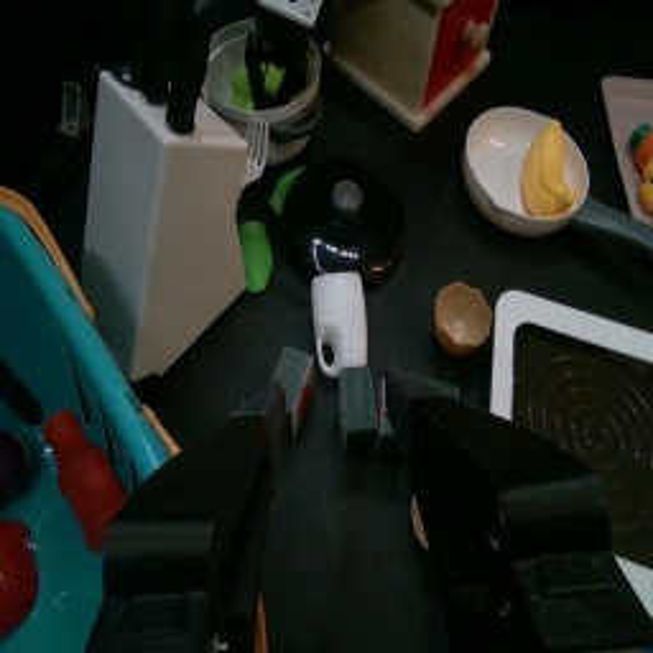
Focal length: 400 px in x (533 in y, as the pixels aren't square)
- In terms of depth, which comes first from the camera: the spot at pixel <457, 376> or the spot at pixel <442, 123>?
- the spot at pixel <457, 376>
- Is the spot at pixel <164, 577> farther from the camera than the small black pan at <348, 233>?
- no
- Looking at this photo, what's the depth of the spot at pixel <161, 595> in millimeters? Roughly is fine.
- 67 mm
